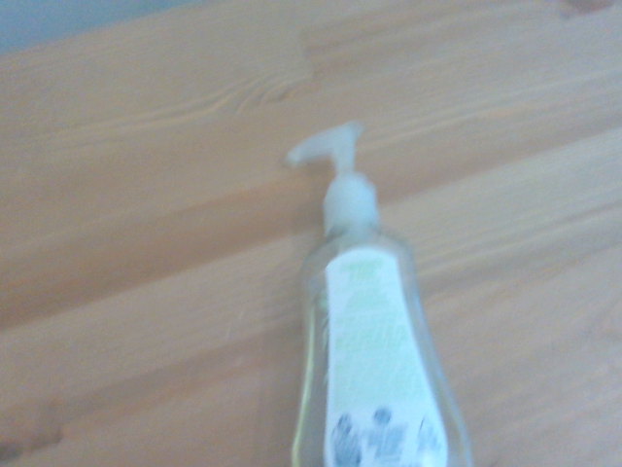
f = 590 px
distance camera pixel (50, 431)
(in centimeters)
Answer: 26.2 centimeters.
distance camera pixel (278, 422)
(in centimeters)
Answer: 26.1 centimeters.
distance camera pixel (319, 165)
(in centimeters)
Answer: 32.9 centimeters.
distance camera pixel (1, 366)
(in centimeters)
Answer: 27.8 centimeters.
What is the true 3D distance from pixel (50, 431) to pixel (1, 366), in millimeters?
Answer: 42 millimeters.
